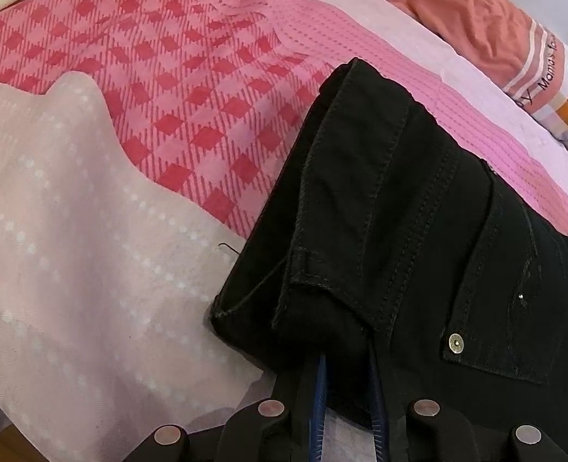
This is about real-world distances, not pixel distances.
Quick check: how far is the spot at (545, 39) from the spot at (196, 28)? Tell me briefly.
I'd say 50cm.
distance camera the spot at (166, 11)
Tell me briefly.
Depth: 18cm.
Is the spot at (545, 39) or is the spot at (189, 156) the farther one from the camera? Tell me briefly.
It's the spot at (545, 39).
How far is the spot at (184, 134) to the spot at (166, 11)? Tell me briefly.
Close to 12cm.
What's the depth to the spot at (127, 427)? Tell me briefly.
8cm or so.
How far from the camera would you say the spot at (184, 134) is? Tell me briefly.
Looks like 15cm.
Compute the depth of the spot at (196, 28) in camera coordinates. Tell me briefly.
19cm from the camera.
